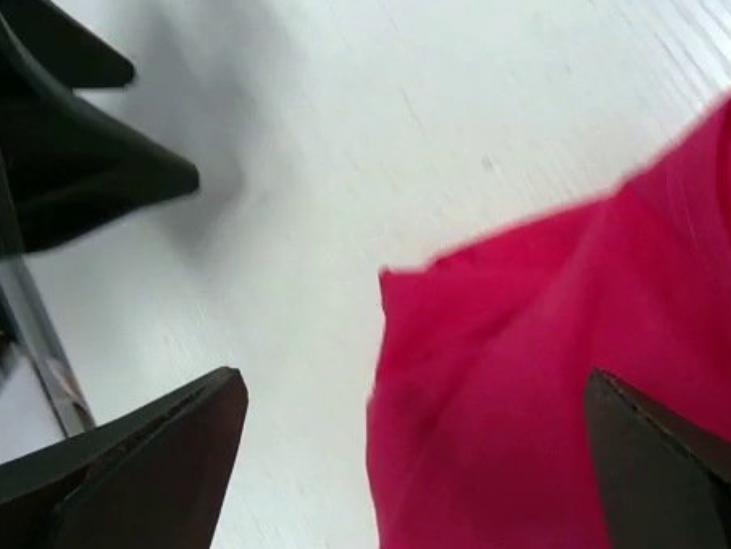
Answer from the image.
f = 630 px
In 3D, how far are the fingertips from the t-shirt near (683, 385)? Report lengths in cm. approx. 7.9 centimetres
